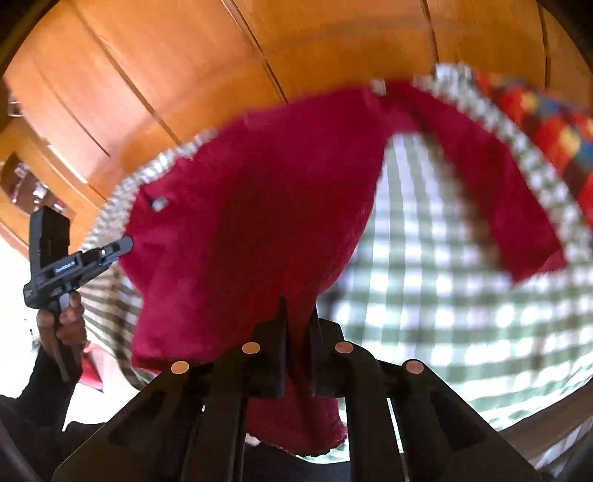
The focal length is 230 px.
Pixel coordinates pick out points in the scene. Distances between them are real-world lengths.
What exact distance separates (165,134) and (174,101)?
14.8cm

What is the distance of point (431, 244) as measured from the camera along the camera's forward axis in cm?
18.2

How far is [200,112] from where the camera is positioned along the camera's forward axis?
0.55 metres

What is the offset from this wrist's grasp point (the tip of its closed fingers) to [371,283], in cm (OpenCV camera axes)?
(6.5, -0.6, 6.0)

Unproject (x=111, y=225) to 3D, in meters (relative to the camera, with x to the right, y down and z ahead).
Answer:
(-0.583, -0.071, 0.551)

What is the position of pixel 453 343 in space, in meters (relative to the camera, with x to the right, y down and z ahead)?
(0.123, 0.074, 0.135)

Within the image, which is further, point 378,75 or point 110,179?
point 110,179

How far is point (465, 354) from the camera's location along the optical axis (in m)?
0.13

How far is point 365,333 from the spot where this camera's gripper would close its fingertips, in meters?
0.08

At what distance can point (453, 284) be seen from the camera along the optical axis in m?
0.16

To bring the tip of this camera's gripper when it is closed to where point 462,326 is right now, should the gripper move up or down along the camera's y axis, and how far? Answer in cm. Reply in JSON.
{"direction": "down", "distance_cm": 2.5}

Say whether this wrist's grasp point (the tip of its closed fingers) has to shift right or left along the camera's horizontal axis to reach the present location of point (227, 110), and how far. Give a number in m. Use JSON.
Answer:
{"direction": "left", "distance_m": 0.193}

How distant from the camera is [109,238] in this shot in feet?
1.67

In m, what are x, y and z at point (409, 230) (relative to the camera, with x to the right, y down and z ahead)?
(0.108, -0.017, 0.198)

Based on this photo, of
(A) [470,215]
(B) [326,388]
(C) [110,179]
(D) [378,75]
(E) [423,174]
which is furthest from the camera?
(C) [110,179]

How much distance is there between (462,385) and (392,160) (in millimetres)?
250

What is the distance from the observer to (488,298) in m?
0.13

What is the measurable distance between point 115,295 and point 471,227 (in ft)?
1.79

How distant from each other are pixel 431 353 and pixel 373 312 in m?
0.06

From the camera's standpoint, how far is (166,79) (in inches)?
17.19

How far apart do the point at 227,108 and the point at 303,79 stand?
9.18 inches

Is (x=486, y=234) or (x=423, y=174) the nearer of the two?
(x=486, y=234)

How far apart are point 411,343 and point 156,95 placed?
81.0 cm

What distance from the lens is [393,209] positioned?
216 mm

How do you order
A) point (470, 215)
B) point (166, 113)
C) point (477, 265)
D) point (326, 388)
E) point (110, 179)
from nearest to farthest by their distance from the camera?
point (326, 388), point (477, 265), point (470, 215), point (166, 113), point (110, 179)

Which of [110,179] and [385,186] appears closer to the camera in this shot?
[385,186]

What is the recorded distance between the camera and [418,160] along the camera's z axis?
0.767ft
